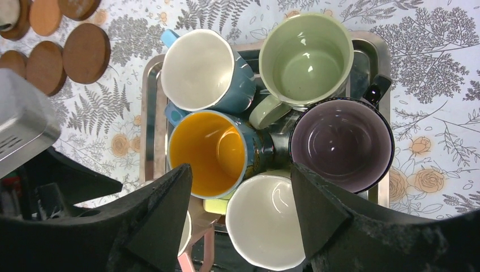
If one sentence says the mauve mug seen at (341,144) is not left of centre and another says the mauve mug seen at (341,144) is not right of centre, which sentence is correct, the second or the first? Answer: the first
If someone accidentally deleted half the image and the mauve mug seen at (341,144) vanished, which half went, left or right? Answer: right
